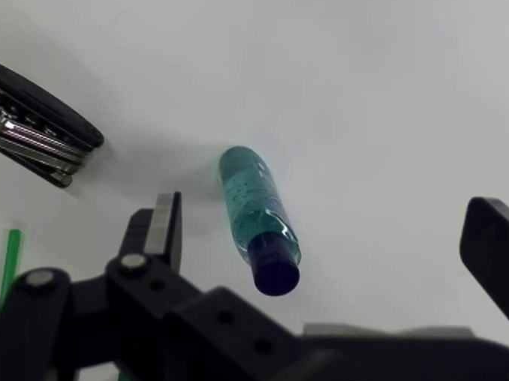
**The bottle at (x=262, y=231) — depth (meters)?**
0.274 meters

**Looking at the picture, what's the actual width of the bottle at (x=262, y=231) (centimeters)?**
3.1 centimeters

